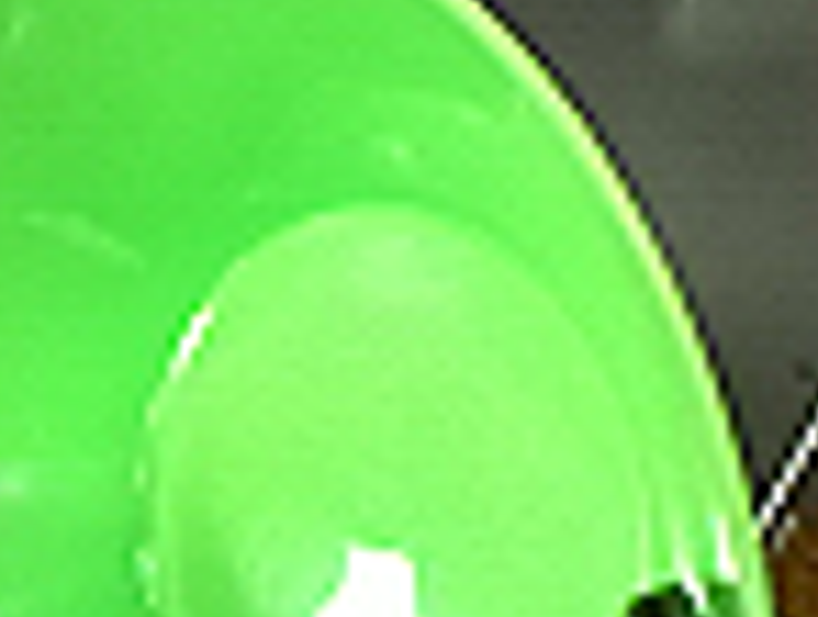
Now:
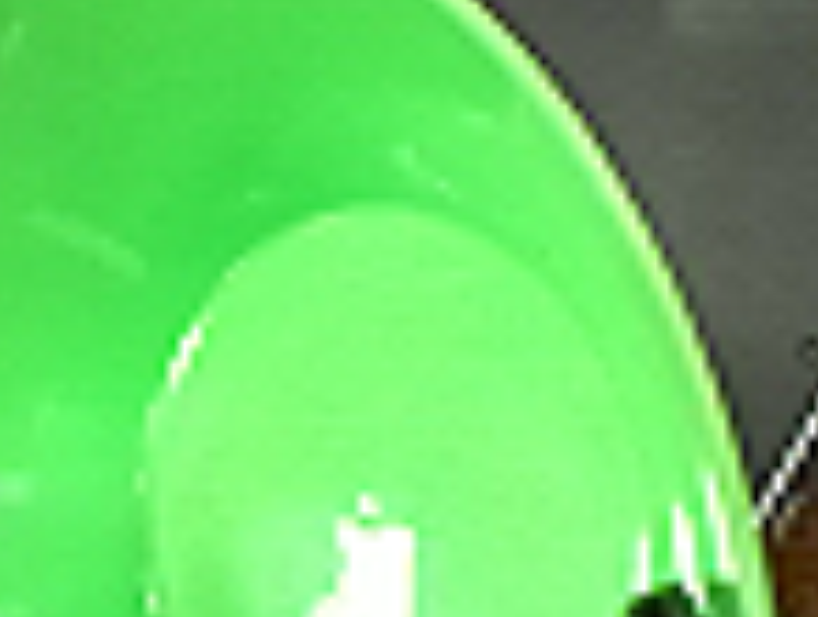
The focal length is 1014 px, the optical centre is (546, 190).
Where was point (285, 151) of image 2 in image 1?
moved
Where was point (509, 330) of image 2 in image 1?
moved
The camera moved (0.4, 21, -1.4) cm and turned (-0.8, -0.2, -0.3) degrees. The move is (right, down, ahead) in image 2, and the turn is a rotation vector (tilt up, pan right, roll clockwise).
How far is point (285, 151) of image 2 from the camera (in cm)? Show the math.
Match in image 1: it moved, so can't triangulate
Depth: about 18.0 cm
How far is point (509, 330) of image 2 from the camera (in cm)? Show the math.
Match in image 1: it moved, so can't triangulate
Depth: about 16.4 cm
